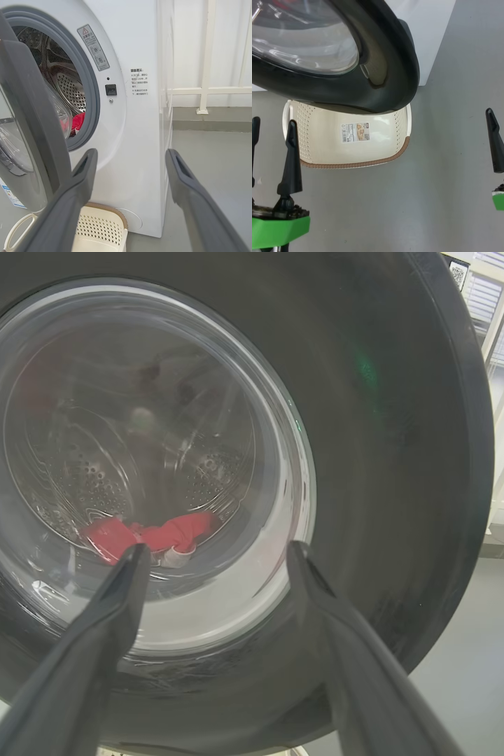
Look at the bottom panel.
Input: Camera distance of the surface at column 242, row 527? Tell me briefly.
Output: The surface at column 242, row 527 sits about 15.8 inches away.
Input: Camera distance of the surface at column 156, row 430? Tell me briefly.
Output: The surface at column 156, row 430 sits about 14.9 inches away.
Input: Camera distance of the surface at column 103, row 430? Tell me briefly.
Output: The surface at column 103, row 430 sits about 14.6 inches away.
